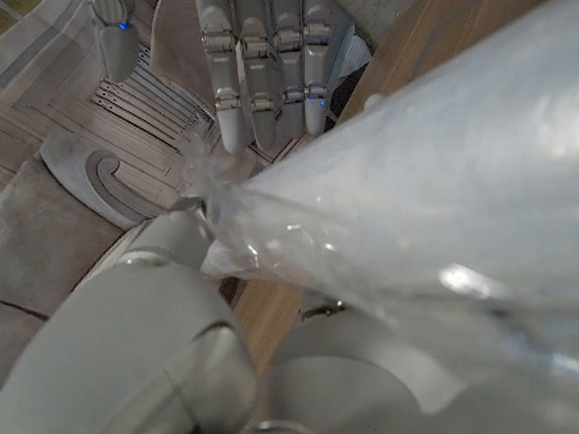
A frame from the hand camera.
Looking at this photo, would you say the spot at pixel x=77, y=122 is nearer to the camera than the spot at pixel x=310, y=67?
nope
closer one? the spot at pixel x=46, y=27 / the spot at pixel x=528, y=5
spot at pixel x=528, y=5
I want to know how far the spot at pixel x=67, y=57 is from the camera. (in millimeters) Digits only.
530
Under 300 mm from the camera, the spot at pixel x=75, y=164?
nope
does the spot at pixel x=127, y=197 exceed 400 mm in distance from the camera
yep
